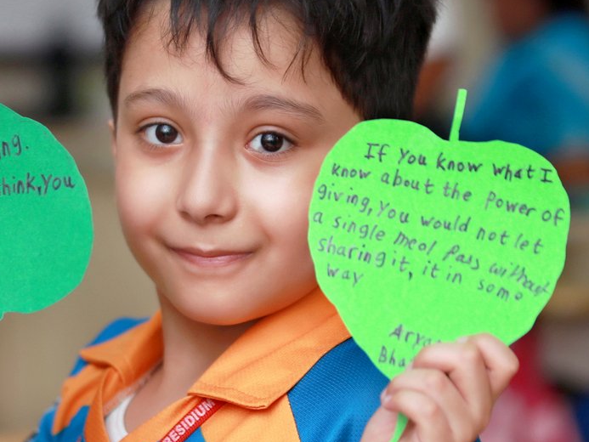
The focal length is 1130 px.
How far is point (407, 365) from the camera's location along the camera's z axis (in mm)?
682

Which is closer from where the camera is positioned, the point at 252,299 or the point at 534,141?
the point at 252,299

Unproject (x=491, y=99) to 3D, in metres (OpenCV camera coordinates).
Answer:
(0.60, -0.37, 3.51)

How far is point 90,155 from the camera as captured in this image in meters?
3.38

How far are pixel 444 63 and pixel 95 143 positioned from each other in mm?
1245

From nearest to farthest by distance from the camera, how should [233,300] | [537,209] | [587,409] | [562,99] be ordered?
1. [537,209]
2. [233,300]
3. [587,409]
4. [562,99]

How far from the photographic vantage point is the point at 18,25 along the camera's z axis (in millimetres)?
3780

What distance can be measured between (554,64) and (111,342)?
8.40 feet

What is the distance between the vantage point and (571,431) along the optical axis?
230 cm

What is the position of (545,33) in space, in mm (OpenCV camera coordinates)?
(729, -547, 3396)

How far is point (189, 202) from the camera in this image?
77 cm

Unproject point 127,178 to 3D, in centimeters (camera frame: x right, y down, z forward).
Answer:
(-12, -3, 83)

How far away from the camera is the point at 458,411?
0.63 meters

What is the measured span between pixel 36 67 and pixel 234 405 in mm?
3199

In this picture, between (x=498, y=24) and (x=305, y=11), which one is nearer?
(x=305, y=11)

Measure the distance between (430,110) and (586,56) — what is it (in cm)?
71

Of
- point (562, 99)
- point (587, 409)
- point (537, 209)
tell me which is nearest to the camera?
point (537, 209)

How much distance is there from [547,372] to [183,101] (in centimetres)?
198

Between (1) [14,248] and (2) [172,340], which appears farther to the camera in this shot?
(2) [172,340]

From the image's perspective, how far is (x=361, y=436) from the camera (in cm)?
75

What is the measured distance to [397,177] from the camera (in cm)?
70

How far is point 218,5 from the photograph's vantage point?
80 centimetres

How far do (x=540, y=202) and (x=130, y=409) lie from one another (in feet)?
1.38
